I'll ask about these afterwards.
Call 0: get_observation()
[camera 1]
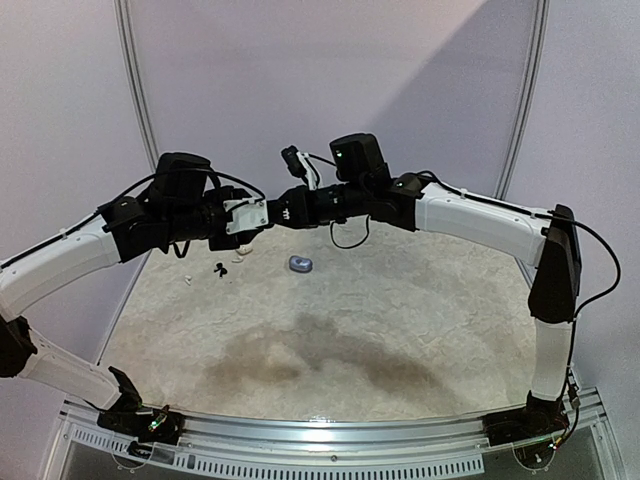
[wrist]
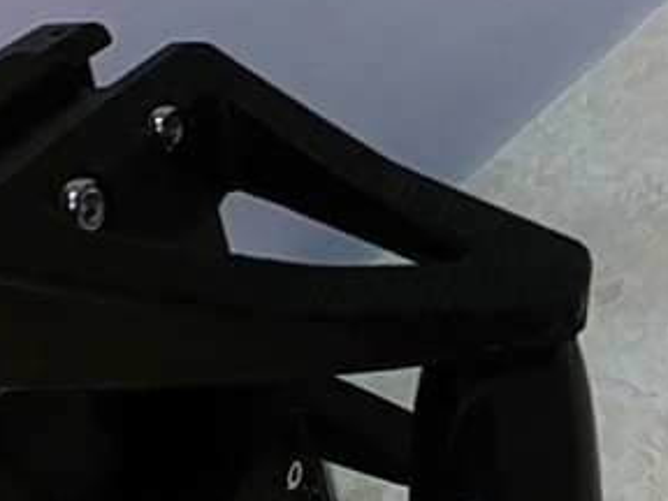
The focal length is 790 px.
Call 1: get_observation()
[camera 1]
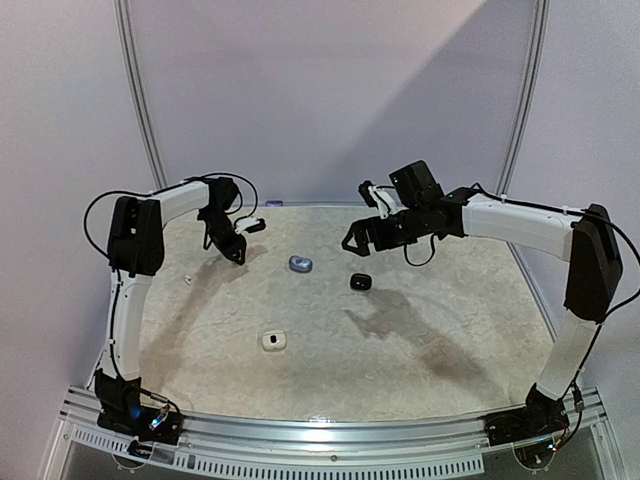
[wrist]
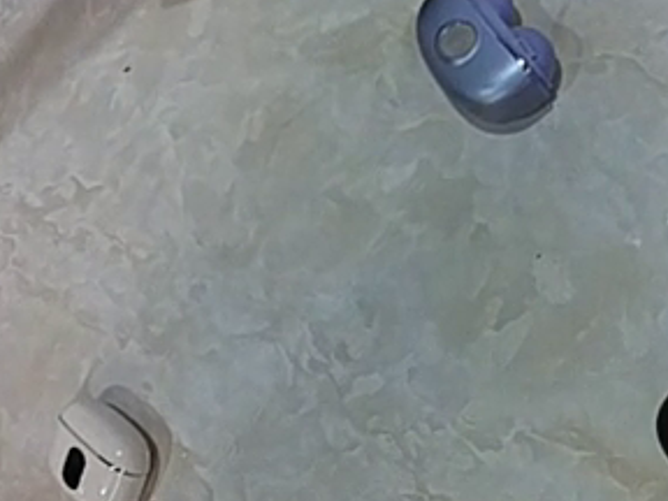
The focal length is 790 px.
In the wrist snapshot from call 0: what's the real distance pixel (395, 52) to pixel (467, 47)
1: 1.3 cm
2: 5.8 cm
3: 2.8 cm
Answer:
2: 5.8 cm
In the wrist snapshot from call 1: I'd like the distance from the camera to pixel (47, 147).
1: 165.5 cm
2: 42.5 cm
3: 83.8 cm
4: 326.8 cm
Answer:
2: 42.5 cm
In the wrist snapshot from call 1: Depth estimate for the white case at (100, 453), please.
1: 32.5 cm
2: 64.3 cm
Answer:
1: 32.5 cm
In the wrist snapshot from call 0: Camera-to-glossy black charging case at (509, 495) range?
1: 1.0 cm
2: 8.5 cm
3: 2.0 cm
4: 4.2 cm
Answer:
2: 8.5 cm
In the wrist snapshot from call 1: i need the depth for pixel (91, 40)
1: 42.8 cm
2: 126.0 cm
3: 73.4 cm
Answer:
1: 42.8 cm
